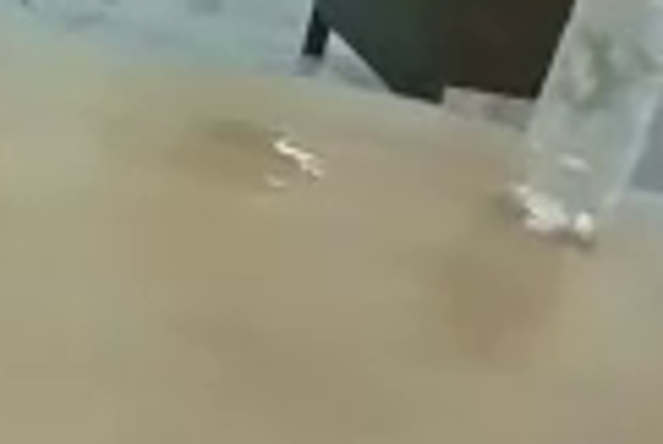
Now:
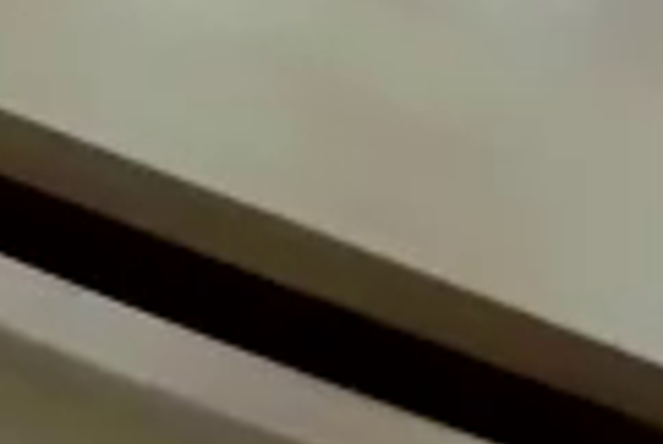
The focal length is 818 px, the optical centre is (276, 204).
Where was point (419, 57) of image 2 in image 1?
out of view
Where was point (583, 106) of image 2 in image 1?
out of view
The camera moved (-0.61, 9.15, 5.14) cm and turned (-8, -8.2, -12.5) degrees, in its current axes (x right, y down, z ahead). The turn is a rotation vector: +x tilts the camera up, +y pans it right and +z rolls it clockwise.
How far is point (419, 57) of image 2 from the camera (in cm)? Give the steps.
In image 1: out of view, so can't triangulate
Depth ≈ 21.8 cm
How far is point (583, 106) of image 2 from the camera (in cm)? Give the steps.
In image 1: out of view, so can't triangulate
Depth ≈ 23.1 cm
